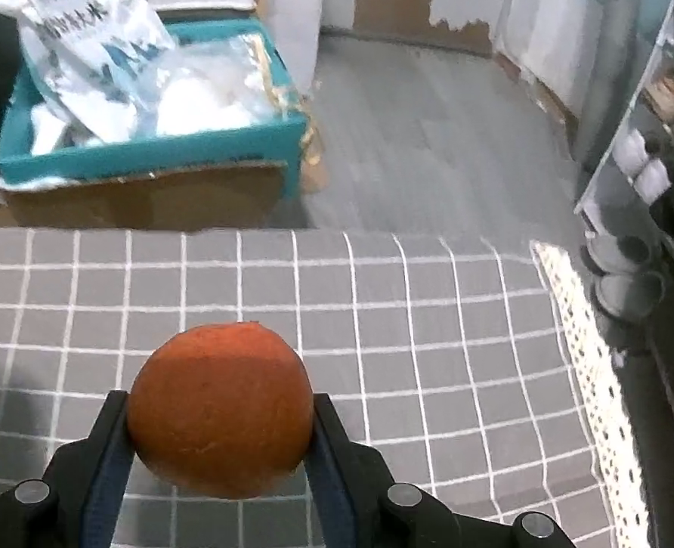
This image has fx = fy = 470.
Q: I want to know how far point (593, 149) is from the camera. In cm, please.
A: 122.8 cm
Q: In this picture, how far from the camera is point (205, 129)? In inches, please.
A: 18.1 in
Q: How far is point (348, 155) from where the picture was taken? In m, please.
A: 1.075 m
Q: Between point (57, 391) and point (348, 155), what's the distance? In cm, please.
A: 91.4 cm
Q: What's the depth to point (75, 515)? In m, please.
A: 0.060 m
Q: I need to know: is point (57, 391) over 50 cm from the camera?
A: no
